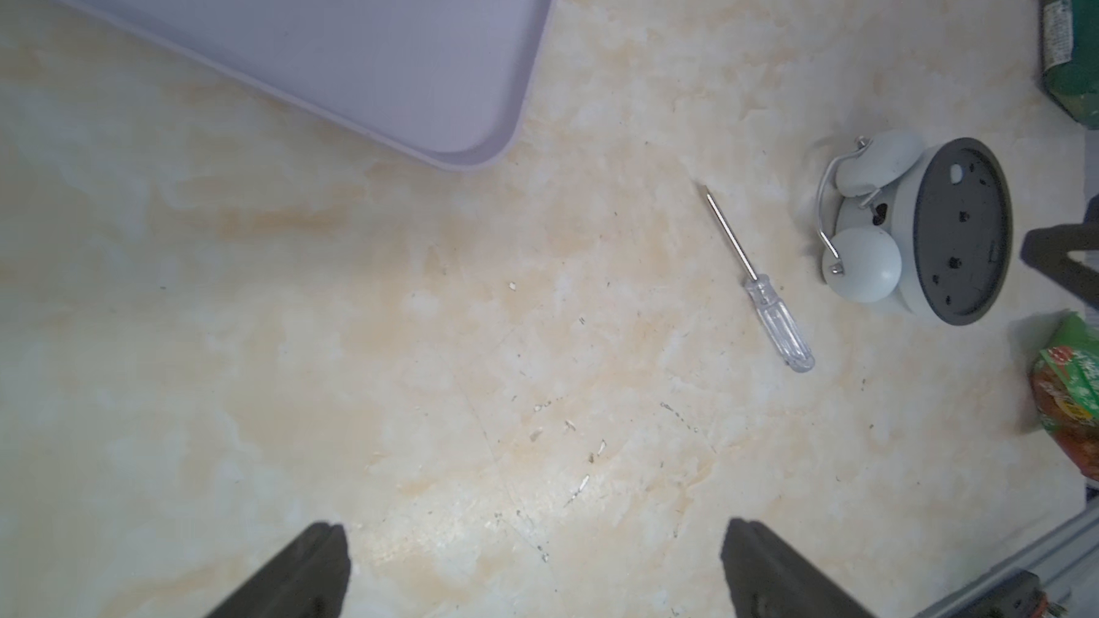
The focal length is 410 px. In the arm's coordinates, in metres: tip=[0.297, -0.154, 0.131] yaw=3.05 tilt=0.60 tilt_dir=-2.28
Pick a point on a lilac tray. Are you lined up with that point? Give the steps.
Lilac tray: at (376, 15)
Where the gripper would land if lowered vertically: (433, 408)
Offset right in the picture ≈ -0.028 m
Offset up in the picture ≈ 0.167 m
Picture right, in the arm's axes = (cos(yaw), sin(yaw)) = (cos(3.05), sin(3.05)) = (-0.996, 0.091)
Picture up, in the arm's axes = (-sin(yaw), cos(yaw)) = (-0.091, -0.996)
Move = offset right × picture right + offset up × picture up = -0.028 × (-0.996, 0.091) + 0.167 × (-0.091, -0.996) = (0.013, -0.169) m
Target = tip + move = (0.297, -0.154) + (0.013, -0.169) = (0.310, -0.323) m
Length of the move = √(0.013² + (-0.169)²) = 0.169 m
Lined up (within 0.02 m)? 0.169 ≥ 0.02, so no
